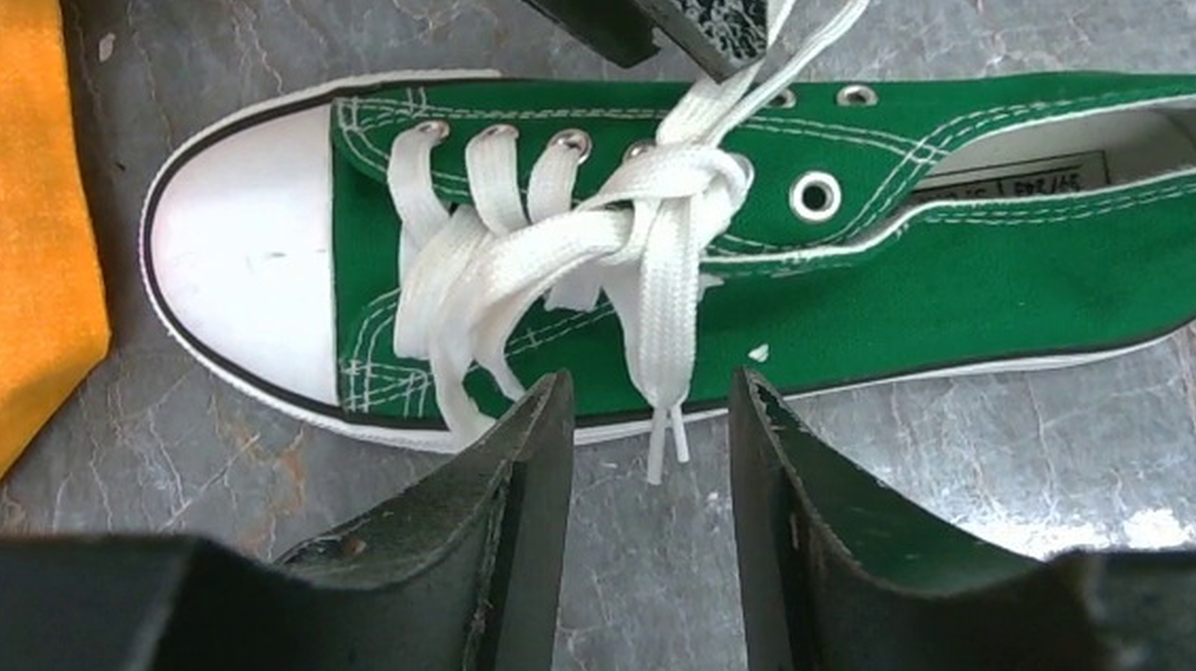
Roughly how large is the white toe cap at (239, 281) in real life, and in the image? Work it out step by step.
True span ~ 6.0 cm
Endpoints: (236, 123), (242, 377)
Span in pixels = sqrt((242 - 236)**2 + (377 - 123)**2) = 254 px
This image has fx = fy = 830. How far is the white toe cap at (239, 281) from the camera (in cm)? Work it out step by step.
Depth = focal length * true span / span in pixels = 830 * 6.0 / 254 = 19.6 cm
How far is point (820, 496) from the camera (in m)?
0.091
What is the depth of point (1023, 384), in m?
0.209
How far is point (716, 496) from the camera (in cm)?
21.4
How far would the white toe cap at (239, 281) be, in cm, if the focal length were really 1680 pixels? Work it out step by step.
Depth = focal length * true span / span in pixels = 1680 * 6.0 / 254 = 39.7 cm
